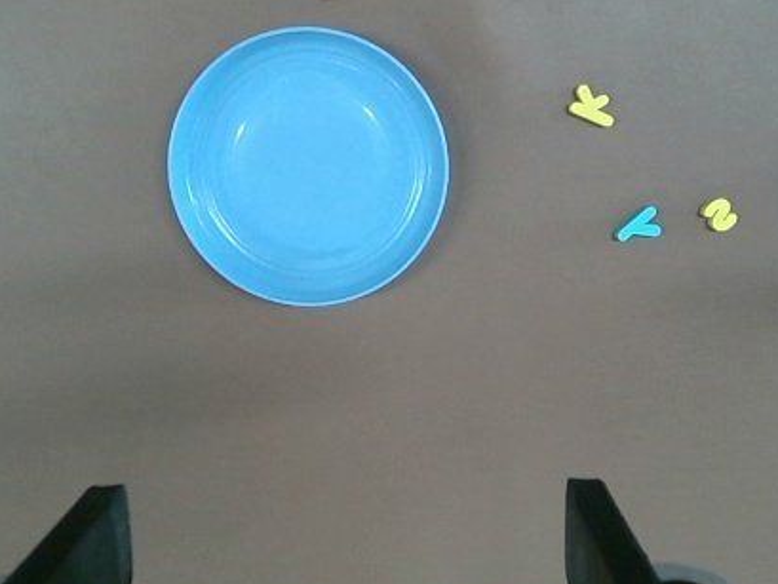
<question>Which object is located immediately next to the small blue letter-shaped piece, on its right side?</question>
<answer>A small yellow curved piece</answer>
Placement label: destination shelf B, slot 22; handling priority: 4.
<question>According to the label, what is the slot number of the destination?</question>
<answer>Slot 22</answer>
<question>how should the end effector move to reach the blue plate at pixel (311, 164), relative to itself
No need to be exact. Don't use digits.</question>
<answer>left by five centimetres, up by seven centimetres and forward by thirty-eight centimetres</answer>
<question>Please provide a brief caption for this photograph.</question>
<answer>Blue plate and small letter-shaped pieces on a plain surface</answer>
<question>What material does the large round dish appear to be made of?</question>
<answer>It appears to be made of glossy plastic.</answer>
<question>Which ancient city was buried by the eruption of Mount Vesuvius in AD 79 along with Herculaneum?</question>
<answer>Pompeii</answer>
